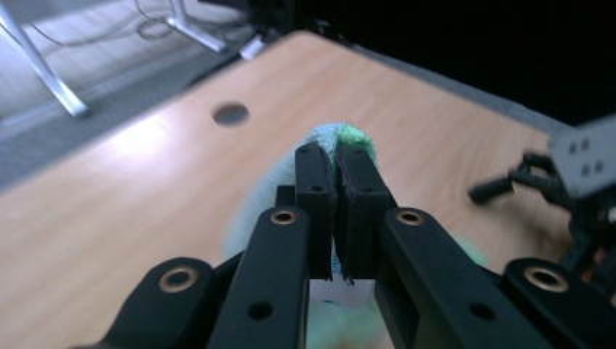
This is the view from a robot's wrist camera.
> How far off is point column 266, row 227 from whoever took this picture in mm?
73 millimetres
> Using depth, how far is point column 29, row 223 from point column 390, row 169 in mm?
397 millimetres
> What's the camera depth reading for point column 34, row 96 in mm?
1583 millimetres
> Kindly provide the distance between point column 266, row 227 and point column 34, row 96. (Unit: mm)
2084 millimetres
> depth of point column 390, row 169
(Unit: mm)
381 millimetres
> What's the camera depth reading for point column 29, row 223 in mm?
326 millimetres
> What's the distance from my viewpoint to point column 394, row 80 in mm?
504 millimetres
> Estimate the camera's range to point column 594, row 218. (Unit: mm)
249 millimetres
